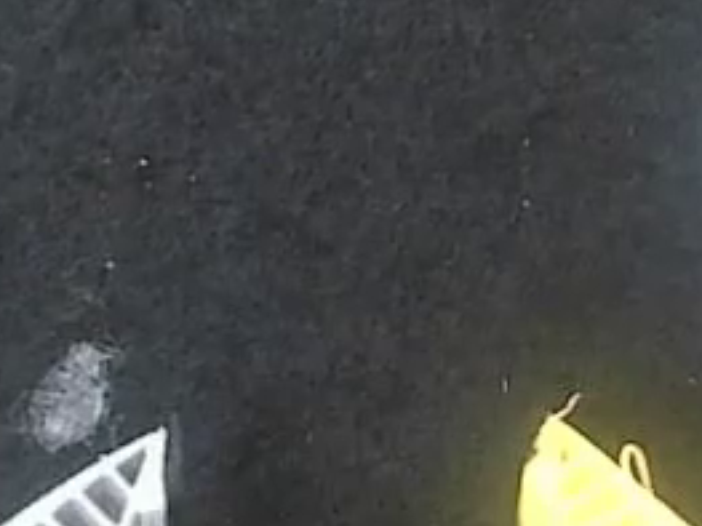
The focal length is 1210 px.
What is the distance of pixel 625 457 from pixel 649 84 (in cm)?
5.1

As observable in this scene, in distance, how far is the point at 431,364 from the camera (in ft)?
0.496

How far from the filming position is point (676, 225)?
0.163 meters

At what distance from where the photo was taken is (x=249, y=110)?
0.153 meters

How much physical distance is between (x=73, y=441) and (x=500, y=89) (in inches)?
2.80

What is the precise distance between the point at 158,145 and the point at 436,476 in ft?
0.174

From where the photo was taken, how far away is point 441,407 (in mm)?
150

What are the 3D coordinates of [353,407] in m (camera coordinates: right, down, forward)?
(0.000, 0.018, 0.148)

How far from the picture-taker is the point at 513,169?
0.159 meters

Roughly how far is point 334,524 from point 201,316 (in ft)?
0.097

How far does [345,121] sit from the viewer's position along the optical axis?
15.5 centimetres

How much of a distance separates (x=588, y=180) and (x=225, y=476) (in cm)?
6.1

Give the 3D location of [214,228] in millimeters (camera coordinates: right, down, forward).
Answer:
(-17, -4, 149)

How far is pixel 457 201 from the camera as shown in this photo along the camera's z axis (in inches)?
6.16

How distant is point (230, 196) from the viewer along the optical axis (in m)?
0.150

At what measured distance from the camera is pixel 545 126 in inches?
6.36

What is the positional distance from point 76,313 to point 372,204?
0.039 meters

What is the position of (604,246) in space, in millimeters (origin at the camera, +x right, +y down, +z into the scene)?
(33, -2, 160)
